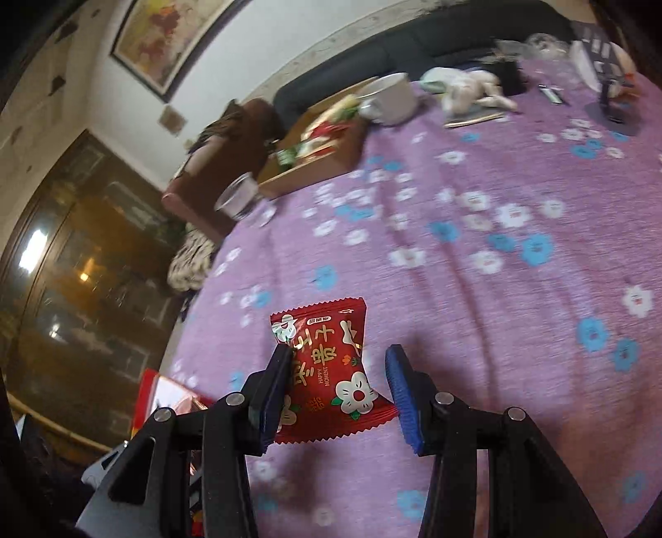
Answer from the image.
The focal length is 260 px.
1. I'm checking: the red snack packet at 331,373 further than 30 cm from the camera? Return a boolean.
False
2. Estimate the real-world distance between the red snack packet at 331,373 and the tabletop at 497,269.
Approximately 12.5 cm.
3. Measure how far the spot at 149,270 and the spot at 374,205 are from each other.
Approximately 317.1 cm.
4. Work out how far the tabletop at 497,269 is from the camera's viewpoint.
Approximately 14.5 cm.
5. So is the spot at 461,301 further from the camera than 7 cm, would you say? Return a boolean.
True
